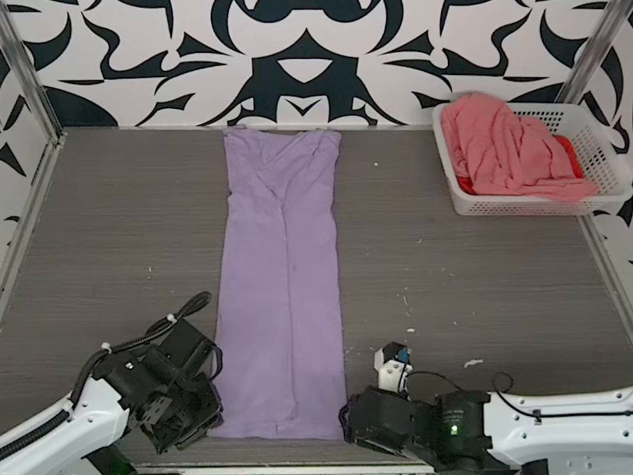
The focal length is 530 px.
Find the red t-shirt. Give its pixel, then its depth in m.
(576, 164), 1.093 m
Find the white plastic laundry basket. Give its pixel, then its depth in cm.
(600, 163), 107.7 cm
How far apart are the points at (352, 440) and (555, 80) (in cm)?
90.4
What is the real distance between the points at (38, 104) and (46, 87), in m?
0.04
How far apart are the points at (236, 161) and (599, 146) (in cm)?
75.9
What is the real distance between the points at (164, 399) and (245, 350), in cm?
28.0
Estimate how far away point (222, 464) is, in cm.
78.9
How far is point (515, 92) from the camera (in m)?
1.21
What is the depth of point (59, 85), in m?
1.19
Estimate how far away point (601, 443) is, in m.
0.48
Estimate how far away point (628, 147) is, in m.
1.02
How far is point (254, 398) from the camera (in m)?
0.84
